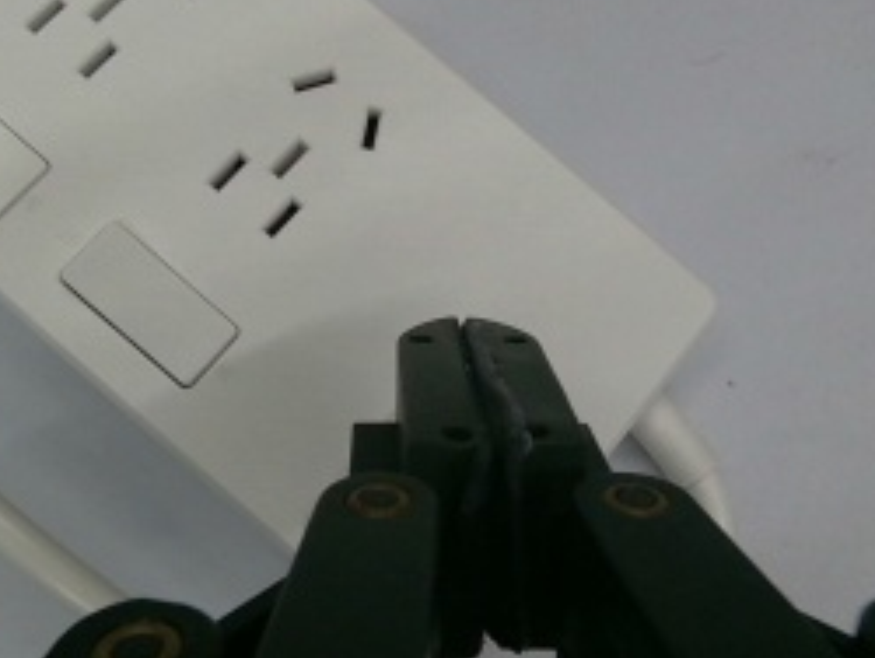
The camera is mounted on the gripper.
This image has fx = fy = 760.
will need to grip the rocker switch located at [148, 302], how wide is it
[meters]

0.014 meters.

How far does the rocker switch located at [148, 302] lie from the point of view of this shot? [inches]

5.1 inches.

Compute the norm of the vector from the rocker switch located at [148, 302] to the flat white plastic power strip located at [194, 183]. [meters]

0.023 meters.

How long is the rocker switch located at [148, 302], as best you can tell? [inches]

1.2 inches.

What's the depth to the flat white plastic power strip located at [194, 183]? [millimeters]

133 millimeters.

